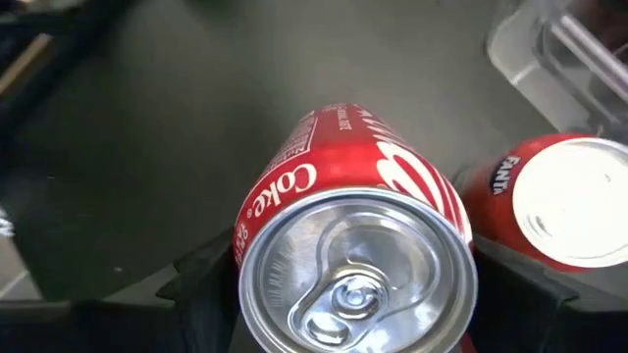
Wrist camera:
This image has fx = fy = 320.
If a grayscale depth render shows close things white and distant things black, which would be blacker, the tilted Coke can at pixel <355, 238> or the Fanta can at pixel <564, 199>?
the Fanta can
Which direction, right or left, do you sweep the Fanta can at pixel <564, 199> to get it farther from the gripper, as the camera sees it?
right
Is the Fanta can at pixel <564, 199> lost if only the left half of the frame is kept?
yes
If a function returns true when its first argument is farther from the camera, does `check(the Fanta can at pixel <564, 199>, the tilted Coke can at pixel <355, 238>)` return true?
yes
